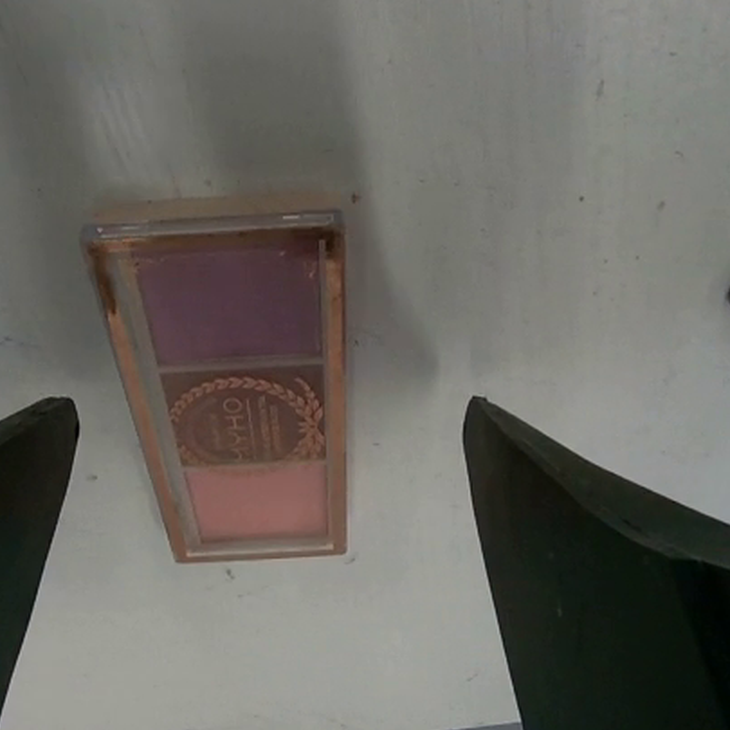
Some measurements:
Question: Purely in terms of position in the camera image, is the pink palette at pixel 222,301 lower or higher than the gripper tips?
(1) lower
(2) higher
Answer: (2) higher

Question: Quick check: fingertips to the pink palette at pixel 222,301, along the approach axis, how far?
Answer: 0.4 in

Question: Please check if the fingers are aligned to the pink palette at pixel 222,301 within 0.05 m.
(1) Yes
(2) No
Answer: (1) Yes

